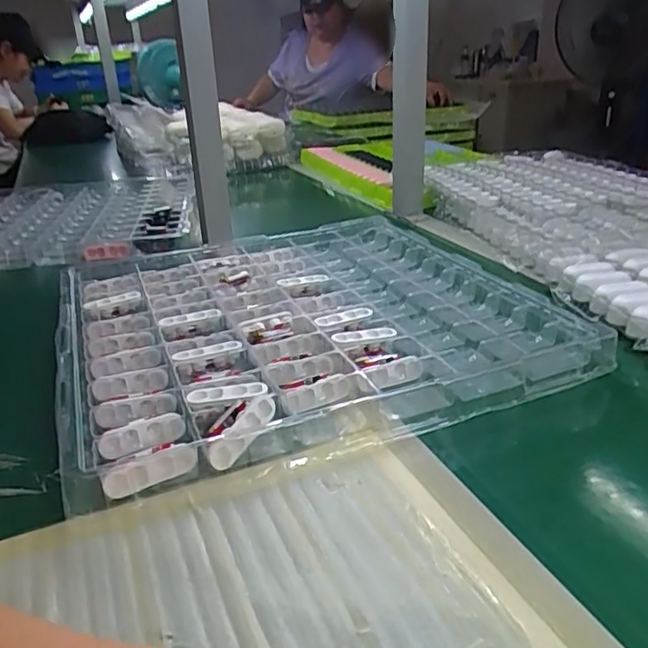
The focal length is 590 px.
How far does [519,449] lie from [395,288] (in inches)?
10.10

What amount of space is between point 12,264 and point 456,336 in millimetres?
649

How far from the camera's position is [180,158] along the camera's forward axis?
140.8 cm

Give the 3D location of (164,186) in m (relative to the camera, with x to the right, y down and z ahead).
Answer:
(-0.330, -0.284, 1.222)

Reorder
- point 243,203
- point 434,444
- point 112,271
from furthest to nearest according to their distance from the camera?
point 243,203 > point 112,271 > point 434,444

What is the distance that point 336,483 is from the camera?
40.8 cm

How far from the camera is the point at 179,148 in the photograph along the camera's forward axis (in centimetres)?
139.2

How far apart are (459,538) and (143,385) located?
11.81 inches

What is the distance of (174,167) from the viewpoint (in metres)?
1.43

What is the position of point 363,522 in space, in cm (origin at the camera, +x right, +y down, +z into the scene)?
(2.5, 12.4, 37.1)

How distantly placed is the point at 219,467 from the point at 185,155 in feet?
3.73

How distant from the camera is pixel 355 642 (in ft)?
0.97

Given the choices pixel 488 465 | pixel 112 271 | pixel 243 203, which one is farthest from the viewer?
pixel 243 203

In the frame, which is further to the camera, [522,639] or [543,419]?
[543,419]

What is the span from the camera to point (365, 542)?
35.5 centimetres

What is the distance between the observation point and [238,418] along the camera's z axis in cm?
43.5

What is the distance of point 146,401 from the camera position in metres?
0.48

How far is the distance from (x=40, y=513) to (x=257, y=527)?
14.7cm

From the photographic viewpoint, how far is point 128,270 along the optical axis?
737 mm

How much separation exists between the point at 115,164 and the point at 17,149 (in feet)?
1.55

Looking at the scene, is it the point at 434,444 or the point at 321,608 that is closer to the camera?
the point at 321,608

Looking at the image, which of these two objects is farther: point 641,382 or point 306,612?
point 641,382

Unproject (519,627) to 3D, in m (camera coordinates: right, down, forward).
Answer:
(0.100, 0.155, 0.301)
